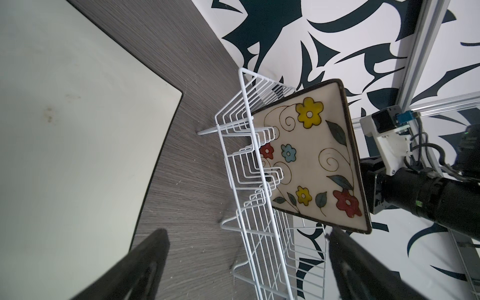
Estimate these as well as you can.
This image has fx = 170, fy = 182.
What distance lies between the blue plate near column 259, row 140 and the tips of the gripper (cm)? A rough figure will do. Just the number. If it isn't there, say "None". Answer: None
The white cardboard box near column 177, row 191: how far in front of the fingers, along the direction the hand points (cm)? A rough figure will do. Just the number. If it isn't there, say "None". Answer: None
